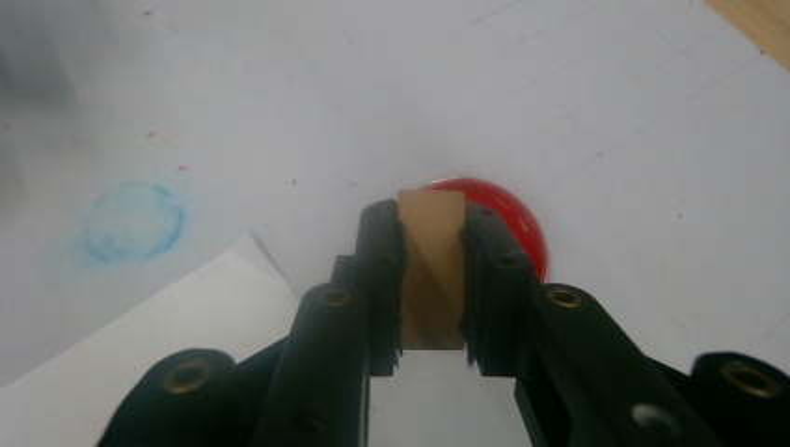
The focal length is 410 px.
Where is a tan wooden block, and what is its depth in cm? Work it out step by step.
Pixel: (431, 270)
Edges: (432, 190), (432, 349)
Apparent size = 349 - 190 = 159 px
Actual size ≈ 3.7 cm
Distance = focal length · actual size / apparent size = 410 · 3.7 / 159 = 9.5 cm
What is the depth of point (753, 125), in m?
0.25
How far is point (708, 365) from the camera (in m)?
0.06
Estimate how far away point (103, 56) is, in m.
0.24
